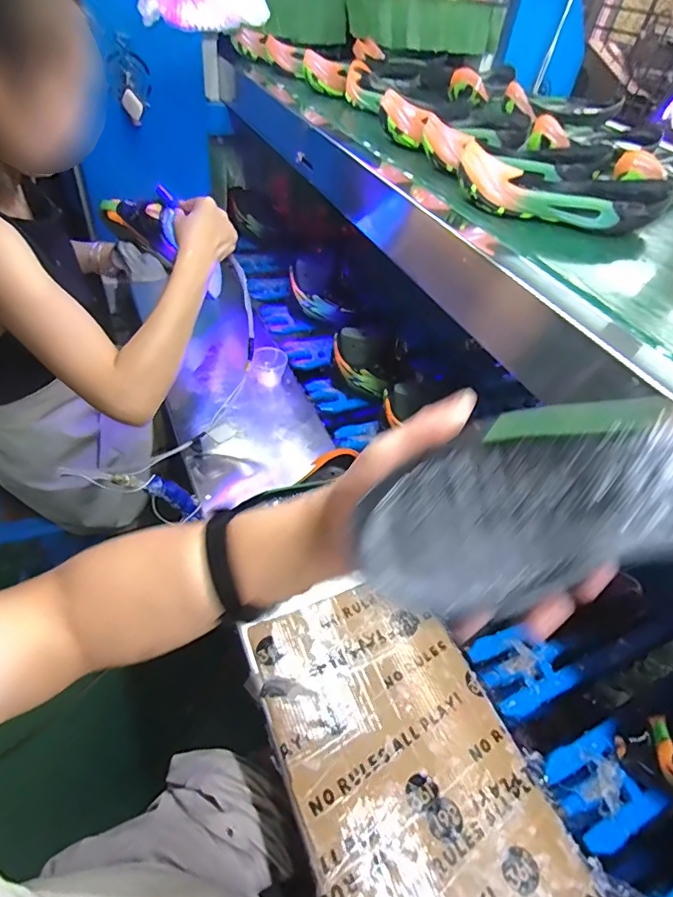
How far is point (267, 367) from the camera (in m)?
0.86
